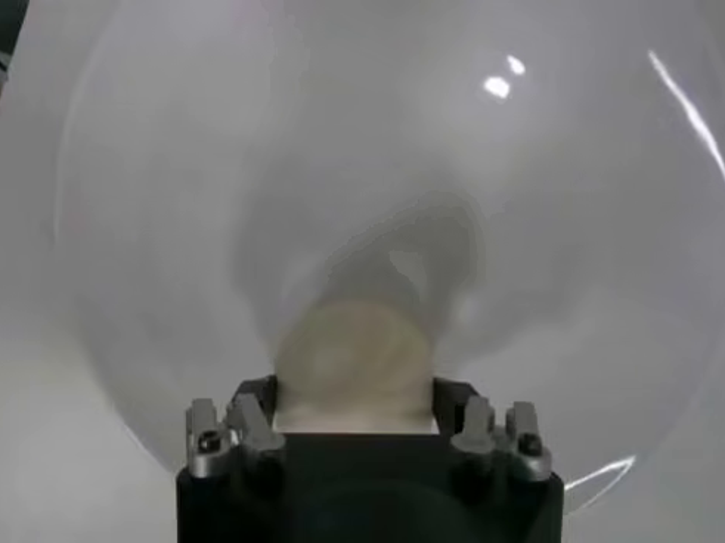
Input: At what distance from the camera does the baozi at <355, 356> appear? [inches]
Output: 9.1
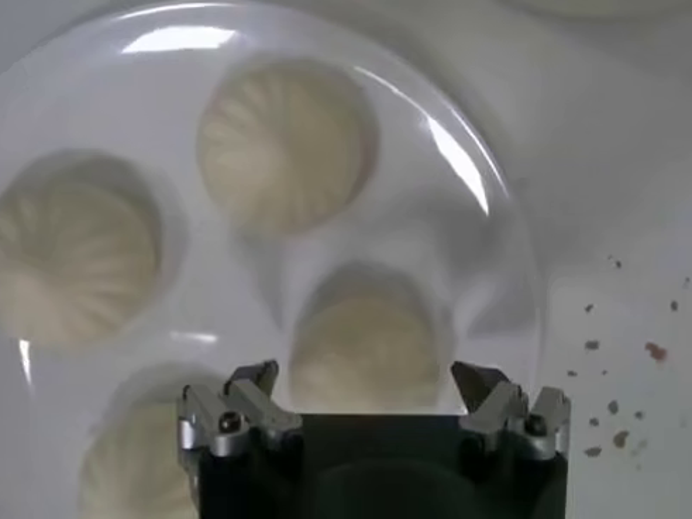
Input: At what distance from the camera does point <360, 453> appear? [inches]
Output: 5.7
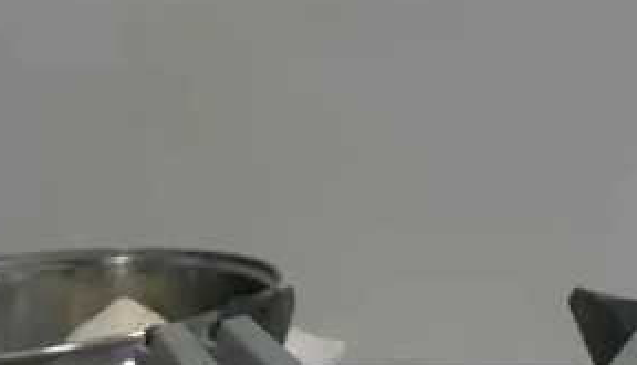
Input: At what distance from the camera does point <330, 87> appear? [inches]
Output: 27.1
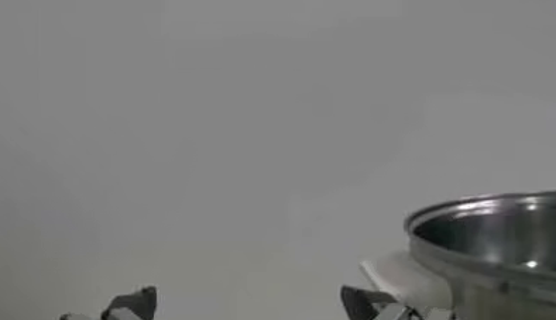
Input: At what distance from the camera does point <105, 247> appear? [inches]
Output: 26.5
